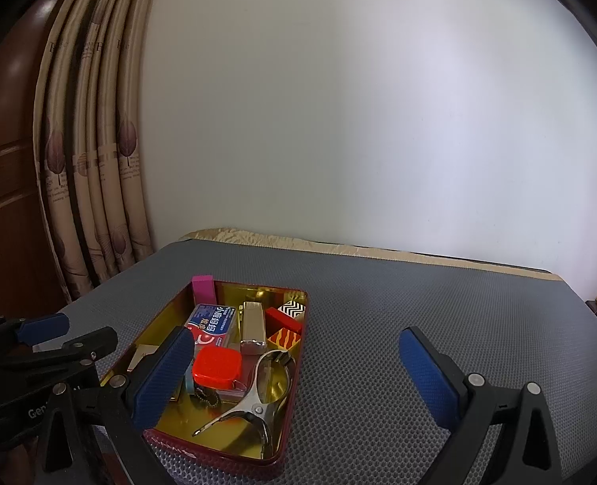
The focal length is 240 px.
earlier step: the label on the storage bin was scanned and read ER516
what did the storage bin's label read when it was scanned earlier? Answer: the storage bin's label read ER516.
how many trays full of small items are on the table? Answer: just one
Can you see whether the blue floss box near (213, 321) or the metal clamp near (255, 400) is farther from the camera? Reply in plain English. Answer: I think the blue floss box.
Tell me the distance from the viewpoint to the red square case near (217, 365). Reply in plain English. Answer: I'd estimate 20.1 centimeters.
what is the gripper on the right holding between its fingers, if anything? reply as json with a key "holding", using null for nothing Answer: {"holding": null}
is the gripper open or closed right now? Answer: it's open
